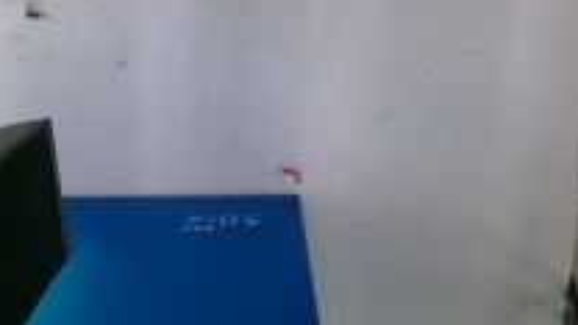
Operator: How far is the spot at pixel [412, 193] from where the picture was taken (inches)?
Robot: 11.6 inches
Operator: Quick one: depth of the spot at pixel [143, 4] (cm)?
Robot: 26.0 centimetres
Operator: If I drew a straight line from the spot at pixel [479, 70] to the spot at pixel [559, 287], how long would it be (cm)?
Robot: 12.8 centimetres
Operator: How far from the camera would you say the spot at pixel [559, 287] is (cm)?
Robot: 31.8 centimetres
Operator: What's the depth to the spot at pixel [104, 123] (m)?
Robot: 0.277 metres
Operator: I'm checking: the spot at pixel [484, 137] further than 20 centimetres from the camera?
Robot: Yes
